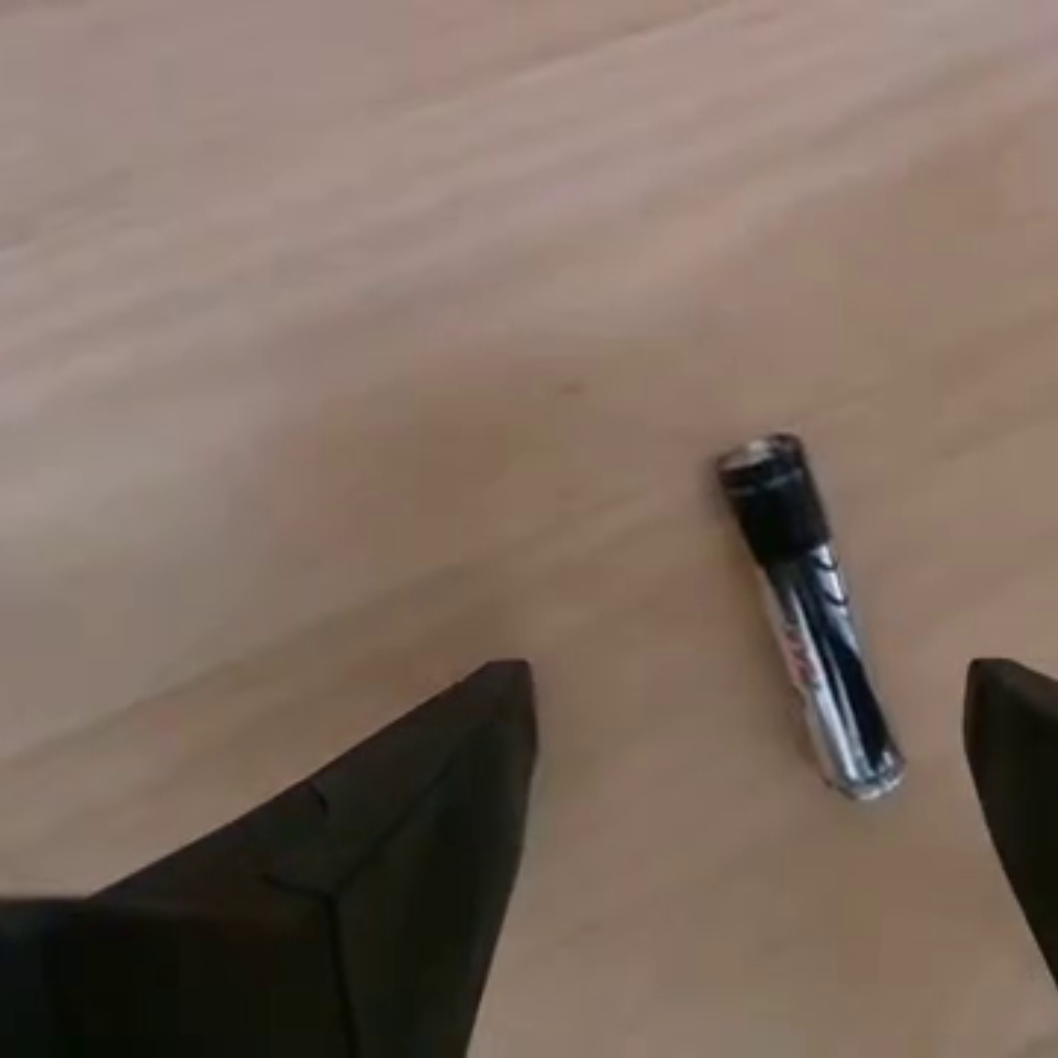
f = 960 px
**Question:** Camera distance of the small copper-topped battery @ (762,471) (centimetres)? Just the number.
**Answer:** 10.3

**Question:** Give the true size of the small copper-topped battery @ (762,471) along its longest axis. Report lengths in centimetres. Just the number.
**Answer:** 4.4

